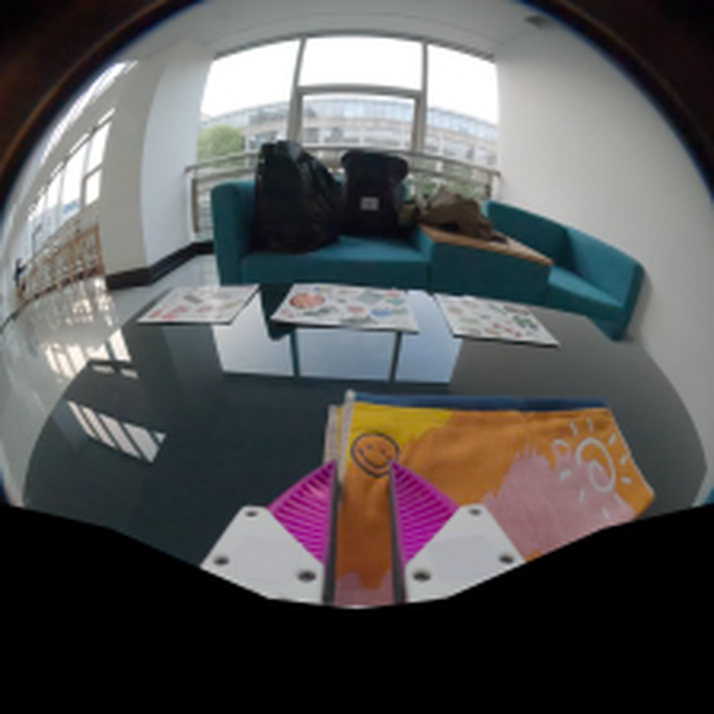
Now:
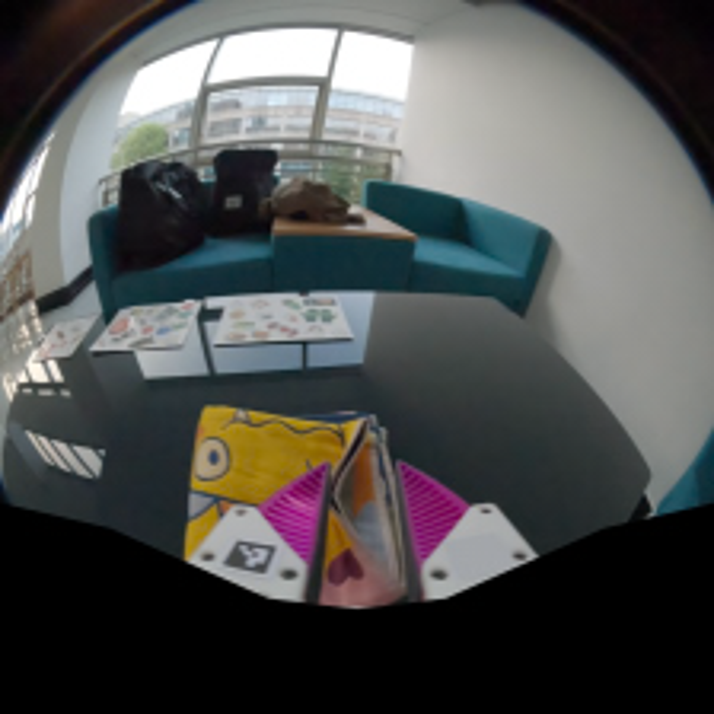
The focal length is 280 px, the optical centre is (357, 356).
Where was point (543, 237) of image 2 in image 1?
[638, 271]
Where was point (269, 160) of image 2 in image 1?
[402, 168]
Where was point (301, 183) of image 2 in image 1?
[452, 195]
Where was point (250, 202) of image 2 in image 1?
[386, 206]
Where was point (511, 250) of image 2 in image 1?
[612, 281]
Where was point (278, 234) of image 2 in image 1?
[437, 240]
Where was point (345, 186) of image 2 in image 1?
hidden
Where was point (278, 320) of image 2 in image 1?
[494, 319]
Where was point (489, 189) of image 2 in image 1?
[590, 220]
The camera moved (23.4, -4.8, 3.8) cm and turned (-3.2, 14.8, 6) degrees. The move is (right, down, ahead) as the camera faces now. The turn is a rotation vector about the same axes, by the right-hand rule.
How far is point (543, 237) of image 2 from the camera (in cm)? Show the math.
In image 1: (638, 271)
Lens distortion: too large to triangulate
Depth ≈ 93.5 cm
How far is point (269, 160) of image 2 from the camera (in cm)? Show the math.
In image 1: (402, 168)
Lens distortion: too large to triangulate
Depth ≈ 98.6 cm
